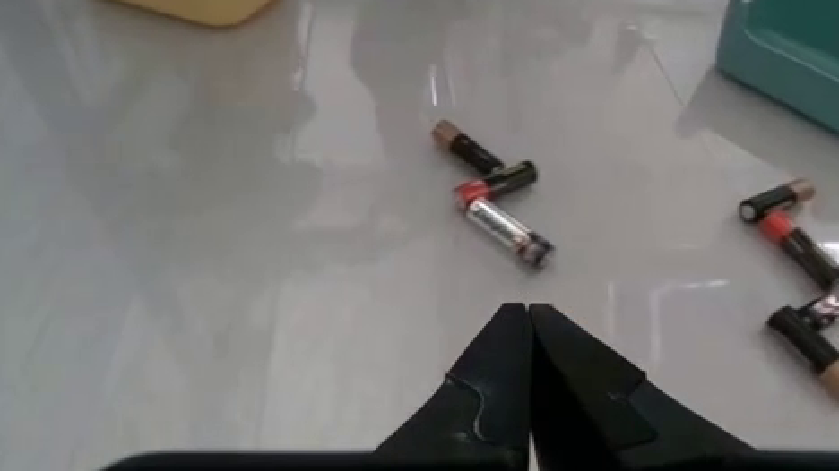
How far ahead of your fingertips is the battery at (531, 248), counting only the way the gripper faces?
1: 34.9 centimetres
2: 17.3 centimetres
3: 24.6 centimetres
4: 12.2 centimetres
2
Does aligning the hand with the battery at (531, 248) involve moving right?
1: Yes
2: No
1
